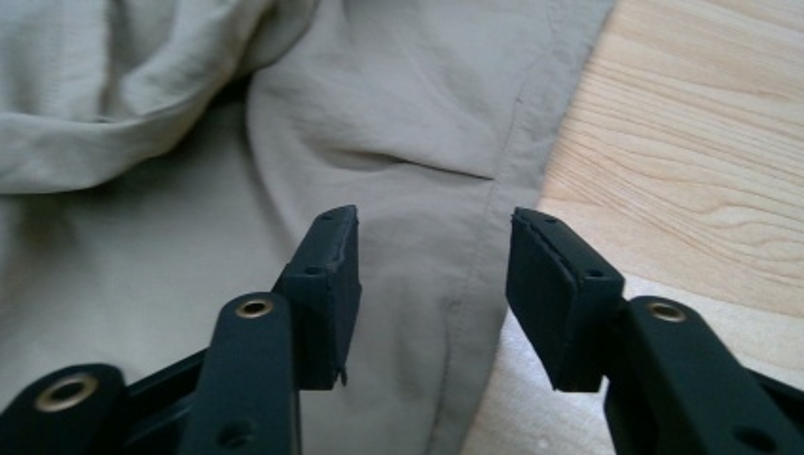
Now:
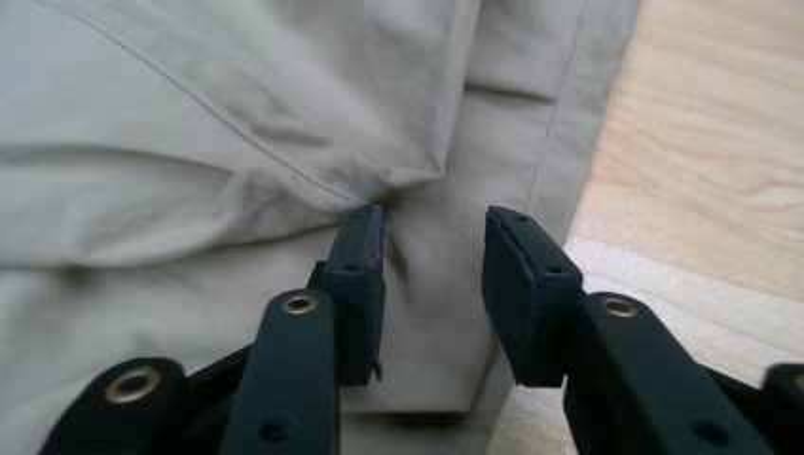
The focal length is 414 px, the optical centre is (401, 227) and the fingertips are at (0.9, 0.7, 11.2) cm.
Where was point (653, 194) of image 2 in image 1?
[619, 212]
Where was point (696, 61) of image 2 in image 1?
[653, 96]
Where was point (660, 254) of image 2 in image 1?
[626, 266]
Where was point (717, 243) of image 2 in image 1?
[678, 256]
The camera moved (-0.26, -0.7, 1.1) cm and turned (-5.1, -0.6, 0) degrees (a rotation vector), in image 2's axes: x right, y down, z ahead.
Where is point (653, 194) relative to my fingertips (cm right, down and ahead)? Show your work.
Same point in image 1: (619, 212)
Lens distortion: small
Corrected for the turn = (619, 212) rotated by (5.1, 0.6, 0) degrees = (626, 175)
Parallax in x = 626 − 653 = -27 px
Pixels from centre = 626 − 401 = 225 px
Depth = (focal length × move right − pixels from centre × move ahead) / parallax = (414 × (-0.26) − 225 × 1.1) / (-27) = (-107.64 − 247.5) / (-27) = -355.14 / (-27) = 13.2 cm
Right of the camera = (x − centre x) × depth / focal length = (653 − 401) × 13.2 / 414 = 8.0 cm
Down from the camera = (y − centre y) × depth / focal length = (194 − 227) × 13.2 / 414 = -1.1 cm
Offset = (right, down, depth) − fingertips = (8.0, -1.1, 13.2) − (0.9, 0.7, 11.2) = (7.1, -1.8, 2.0) cm
If I closed now, would that point be between the fingertips? no
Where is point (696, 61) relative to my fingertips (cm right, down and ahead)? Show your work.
Same point in image 1: (653, 96)
Lens distortion: small
Corrected for the turn = (653, 96) rotated by (5.1, 0.6, 0) degrees = (668, 53)
Parallax in x = 668 − 696 = -28 px
Pixels from centre = 668 − 401 = 267 px
Depth = (focal length × move right − pixels from centre × move ahead) / parallax = (414 × (-0.26) − 267 × 1.1) / (-28) = (-107.64 − 293.7) / (-28) = -401.34 / (-28) = 14.3 cm
Right of the camera = (x − centre x) × depth / focal length = (696 − 401) × 14.3 / 414 = 10.2 cm
Down from the camera = (y − centre y) × depth / focal length = (61 − 227) × 14.3 / 414 = -5.7 cm
Offset = (right, down, depth) − fingertips = (10.2, -5.7, 14.3) − (0.9, 0.7, 11.2) = (9.3, -6.4, 3.1) cm
If I closed now, would that point be between the fingertips? no
